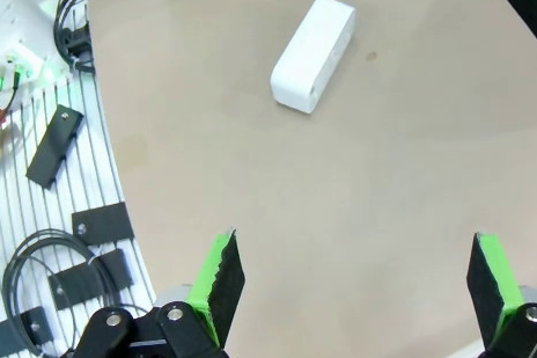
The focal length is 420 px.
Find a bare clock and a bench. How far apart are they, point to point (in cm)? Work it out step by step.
Bare clock: at (314, 51), depth: about 46.1 cm
Bench: at (425, 160), depth: about 48.6 cm
Gap across the image: about 17.8 cm
Depth gap = 48.6 - 46.1 = 2.5 cm
Total distance = sqrt(gap across the image^2 + depth gap^2) = sqrt(17.8^2 + 2.5^2) = 18.0 cm
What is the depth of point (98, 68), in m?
0.536
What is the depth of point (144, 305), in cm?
54.0
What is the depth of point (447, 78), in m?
0.530
